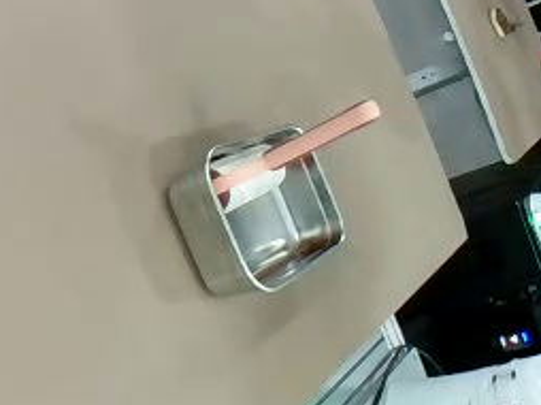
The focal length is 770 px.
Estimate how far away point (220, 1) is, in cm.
78.9
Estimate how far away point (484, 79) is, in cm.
198.9
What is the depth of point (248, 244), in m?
0.713
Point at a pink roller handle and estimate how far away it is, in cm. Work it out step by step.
Location: (363, 114)
Edges: (213, 189), (377, 107)
Size in pixels = √((377 - 213)² + (189 - 107)²) = 183 px
Physical size ≈ 14.8 cm
Depth = focal length × physical size / size in pixels = 770 × 14.8 / 183 = 62.3 cm
